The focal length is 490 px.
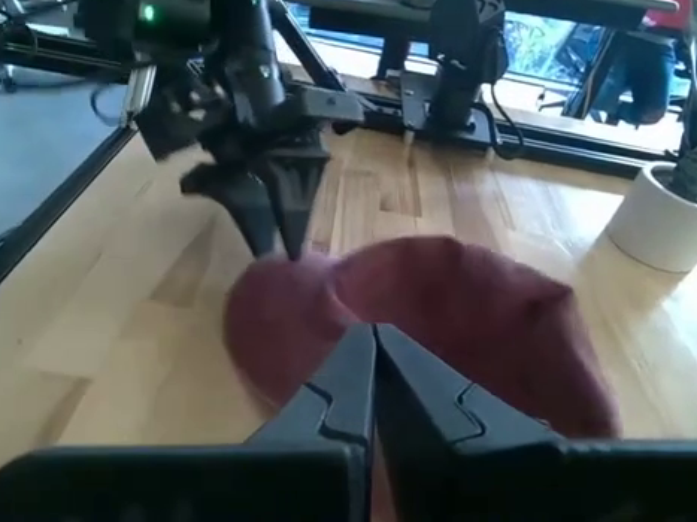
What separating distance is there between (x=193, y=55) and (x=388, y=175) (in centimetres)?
29.1

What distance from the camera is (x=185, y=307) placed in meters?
0.351

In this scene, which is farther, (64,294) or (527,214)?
(527,214)

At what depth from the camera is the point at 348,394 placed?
0.071 meters

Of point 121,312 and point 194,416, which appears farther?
point 121,312

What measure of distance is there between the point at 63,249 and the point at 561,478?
0.415m

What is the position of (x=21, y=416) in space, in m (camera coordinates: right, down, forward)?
(-0.185, 0.088, 0.266)

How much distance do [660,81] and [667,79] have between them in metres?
0.036

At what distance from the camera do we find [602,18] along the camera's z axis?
996 mm

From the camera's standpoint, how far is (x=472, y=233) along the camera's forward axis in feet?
1.620

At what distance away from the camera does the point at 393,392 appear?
0.084 metres

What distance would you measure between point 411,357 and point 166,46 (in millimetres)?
290

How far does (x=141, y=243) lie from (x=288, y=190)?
14.8 cm

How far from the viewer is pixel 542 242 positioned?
50.5cm

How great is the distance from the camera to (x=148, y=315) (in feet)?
1.109

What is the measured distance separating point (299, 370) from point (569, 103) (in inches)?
121.36

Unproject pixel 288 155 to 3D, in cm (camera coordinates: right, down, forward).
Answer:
(-4.1, -7.2, 32.9)

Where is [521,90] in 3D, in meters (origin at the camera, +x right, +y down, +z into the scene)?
(1.123, -1.110, 3.164)

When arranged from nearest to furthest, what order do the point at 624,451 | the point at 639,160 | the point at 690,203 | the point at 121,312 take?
the point at 624,451
the point at 121,312
the point at 690,203
the point at 639,160

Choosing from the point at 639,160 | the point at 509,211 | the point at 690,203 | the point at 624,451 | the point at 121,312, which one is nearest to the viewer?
the point at 624,451

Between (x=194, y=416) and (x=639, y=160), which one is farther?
(x=639, y=160)

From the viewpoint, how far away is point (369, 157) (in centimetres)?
58.0

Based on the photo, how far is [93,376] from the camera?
29.3cm
